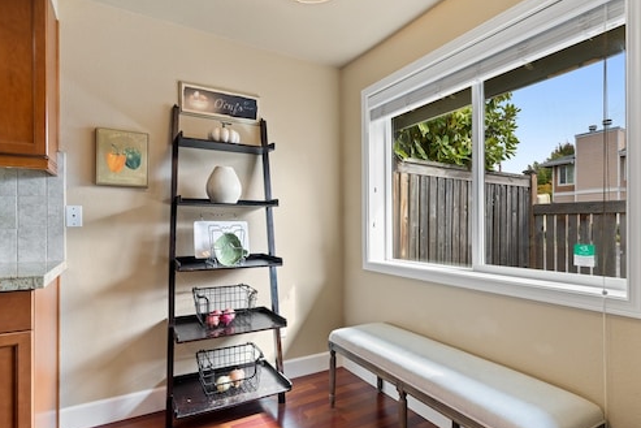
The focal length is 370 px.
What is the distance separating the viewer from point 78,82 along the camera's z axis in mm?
2222

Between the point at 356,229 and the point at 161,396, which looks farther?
the point at 356,229

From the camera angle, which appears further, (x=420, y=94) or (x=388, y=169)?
(x=388, y=169)

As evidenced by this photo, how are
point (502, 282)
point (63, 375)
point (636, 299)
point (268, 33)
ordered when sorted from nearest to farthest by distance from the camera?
point (636, 299) < point (502, 282) < point (63, 375) < point (268, 33)

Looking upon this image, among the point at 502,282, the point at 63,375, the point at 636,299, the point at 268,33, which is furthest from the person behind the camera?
the point at 268,33

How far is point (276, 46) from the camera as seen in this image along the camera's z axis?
2709 millimetres

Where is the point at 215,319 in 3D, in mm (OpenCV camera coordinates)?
(-632, 638, 2267)

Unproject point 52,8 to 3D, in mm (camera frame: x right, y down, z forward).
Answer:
(-1335, -1026, 1961)

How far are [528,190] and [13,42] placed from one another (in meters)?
2.48

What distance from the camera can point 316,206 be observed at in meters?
2.96

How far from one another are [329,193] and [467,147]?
1.18 m

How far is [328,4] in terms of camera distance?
2.20 metres

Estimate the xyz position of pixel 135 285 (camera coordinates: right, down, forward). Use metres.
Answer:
(-1.12, 0.44, 2.33)

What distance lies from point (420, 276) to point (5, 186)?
2.25m

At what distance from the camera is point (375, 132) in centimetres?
281

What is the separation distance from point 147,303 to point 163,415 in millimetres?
688

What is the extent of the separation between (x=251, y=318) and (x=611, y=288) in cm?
196

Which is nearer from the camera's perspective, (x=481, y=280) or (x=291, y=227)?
(x=481, y=280)

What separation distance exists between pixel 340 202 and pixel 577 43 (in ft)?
6.16

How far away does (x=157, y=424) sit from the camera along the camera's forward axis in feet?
7.17

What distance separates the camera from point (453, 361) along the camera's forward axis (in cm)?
177

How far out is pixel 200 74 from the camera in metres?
2.55

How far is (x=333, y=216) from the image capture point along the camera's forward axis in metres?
3.04
